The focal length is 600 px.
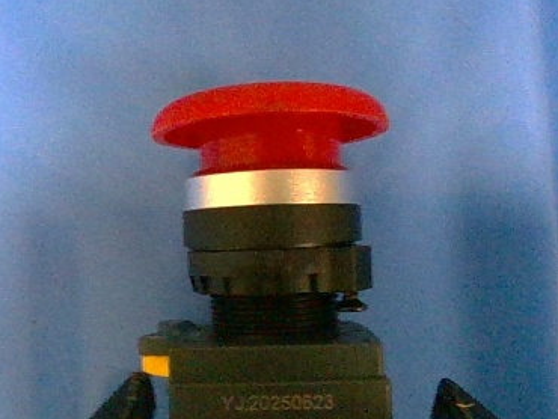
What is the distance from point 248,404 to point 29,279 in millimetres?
58

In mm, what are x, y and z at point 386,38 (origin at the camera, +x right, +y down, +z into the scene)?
(21, -34, 123)

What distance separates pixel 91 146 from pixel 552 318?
95 millimetres

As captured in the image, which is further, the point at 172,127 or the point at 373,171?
the point at 373,171

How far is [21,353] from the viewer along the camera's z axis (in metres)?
0.111

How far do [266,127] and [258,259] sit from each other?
1.9cm

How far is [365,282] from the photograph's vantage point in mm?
88

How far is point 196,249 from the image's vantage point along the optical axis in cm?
8.9

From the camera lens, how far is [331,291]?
8.4 centimetres

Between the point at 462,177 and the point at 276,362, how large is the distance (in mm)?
60

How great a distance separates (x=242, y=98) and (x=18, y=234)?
0.059 metres

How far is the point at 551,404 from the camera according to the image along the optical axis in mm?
114

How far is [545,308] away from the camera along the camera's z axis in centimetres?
11.7

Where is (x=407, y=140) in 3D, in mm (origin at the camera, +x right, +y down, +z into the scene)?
(25, -13, 121)

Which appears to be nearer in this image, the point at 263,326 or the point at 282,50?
the point at 263,326

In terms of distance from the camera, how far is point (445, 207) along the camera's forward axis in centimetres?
11.9

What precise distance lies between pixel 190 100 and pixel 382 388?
4.7 centimetres

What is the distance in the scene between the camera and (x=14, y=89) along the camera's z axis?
118 mm

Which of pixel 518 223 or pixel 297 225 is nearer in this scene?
pixel 297 225

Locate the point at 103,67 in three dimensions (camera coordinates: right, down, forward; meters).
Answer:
(-0.035, -0.028, 0.120)

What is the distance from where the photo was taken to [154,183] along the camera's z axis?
0.384ft
